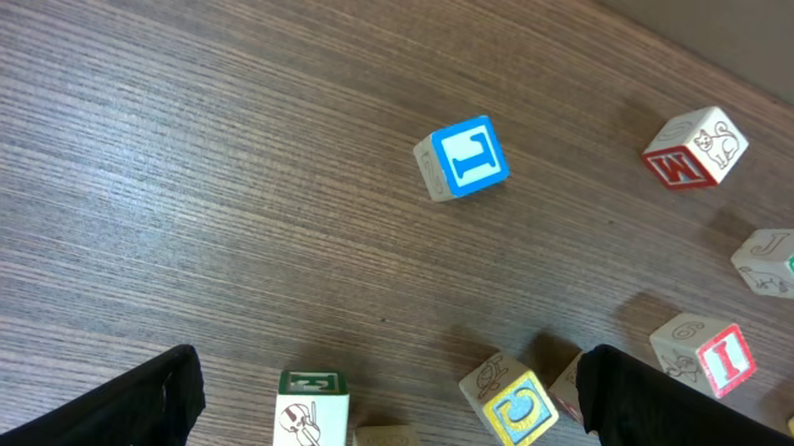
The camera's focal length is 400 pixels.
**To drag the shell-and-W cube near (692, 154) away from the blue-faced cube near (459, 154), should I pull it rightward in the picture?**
yes

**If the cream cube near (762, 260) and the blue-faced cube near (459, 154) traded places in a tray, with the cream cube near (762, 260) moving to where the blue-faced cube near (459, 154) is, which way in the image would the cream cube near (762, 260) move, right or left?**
left

